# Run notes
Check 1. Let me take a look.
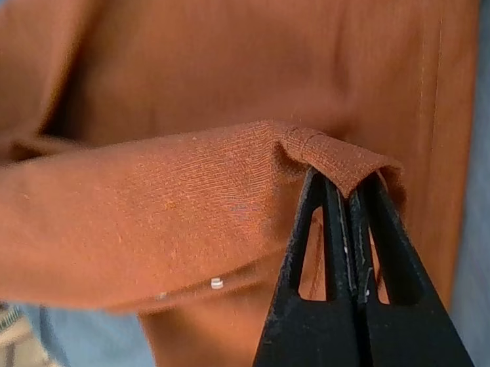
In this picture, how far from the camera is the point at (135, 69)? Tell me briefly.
Close to 22.2cm.
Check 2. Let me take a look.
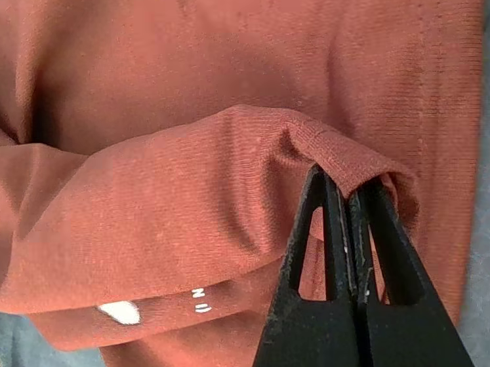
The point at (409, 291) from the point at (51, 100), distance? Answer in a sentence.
My estimate is 21.4cm.
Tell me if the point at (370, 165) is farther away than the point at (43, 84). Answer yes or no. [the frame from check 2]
no
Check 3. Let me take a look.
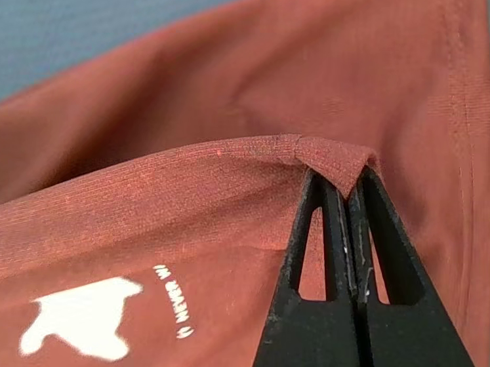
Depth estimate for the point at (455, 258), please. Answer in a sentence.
The depth is 16.7cm.
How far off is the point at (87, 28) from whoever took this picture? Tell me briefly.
About 26.1cm.
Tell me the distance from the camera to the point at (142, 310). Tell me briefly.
Somewhere near 20.2cm.
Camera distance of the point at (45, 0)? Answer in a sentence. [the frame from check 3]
That's 27.2cm.
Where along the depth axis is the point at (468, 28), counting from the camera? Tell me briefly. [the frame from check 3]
About 17.6cm from the camera.
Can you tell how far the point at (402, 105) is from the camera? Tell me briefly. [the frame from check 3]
18.0cm from the camera.
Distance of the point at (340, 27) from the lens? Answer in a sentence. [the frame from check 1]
Its depth is about 16.0cm.
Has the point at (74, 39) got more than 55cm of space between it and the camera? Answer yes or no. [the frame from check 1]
no
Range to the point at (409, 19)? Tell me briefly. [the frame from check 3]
Roughly 18.2cm from the viewpoint.
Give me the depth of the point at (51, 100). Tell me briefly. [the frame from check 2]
About 23.8cm from the camera.
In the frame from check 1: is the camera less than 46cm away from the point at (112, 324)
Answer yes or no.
yes
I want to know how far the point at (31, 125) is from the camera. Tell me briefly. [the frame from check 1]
Looks like 26.2cm.
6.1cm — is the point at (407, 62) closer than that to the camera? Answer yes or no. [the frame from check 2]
no
